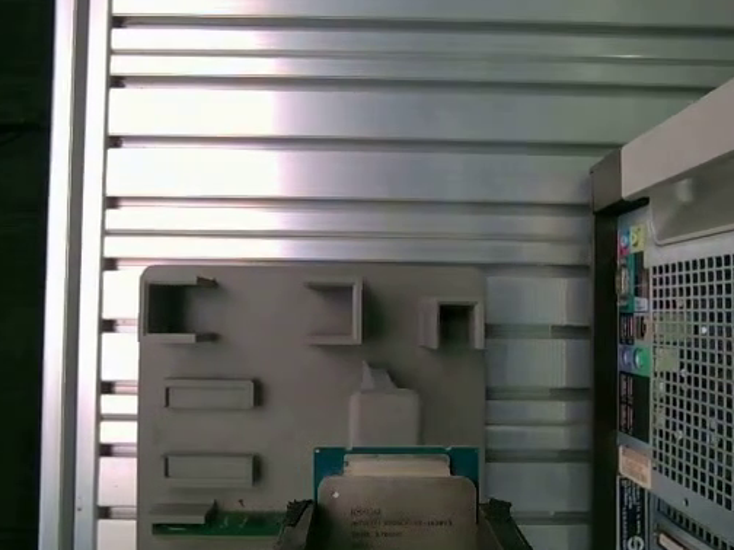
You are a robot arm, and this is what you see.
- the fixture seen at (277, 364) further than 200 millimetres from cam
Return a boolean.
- true
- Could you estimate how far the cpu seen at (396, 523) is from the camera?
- 151 millimetres
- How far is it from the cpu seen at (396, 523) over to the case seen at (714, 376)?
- 187 millimetres
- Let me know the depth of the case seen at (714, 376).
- 260 millimetres
